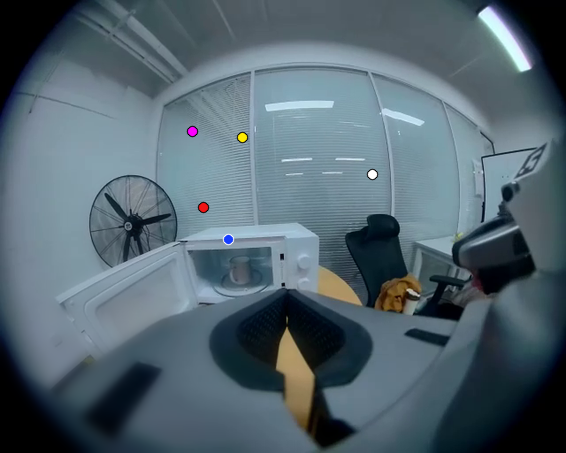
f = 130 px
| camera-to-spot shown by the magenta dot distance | 902 mm |
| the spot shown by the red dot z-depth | 1003 mm |
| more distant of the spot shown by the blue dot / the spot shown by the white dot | the spot shown by the white dot |
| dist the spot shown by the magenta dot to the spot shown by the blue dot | 1217 mm |
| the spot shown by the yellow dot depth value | 903 mm |
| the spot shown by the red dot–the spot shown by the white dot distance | 1379 mm |
